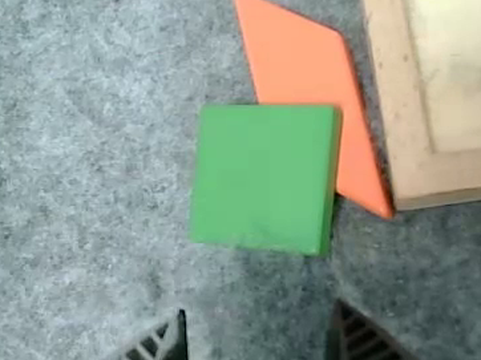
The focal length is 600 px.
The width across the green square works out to 0.03 m.
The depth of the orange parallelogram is 0.15 m.
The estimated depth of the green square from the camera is 0.14 m.
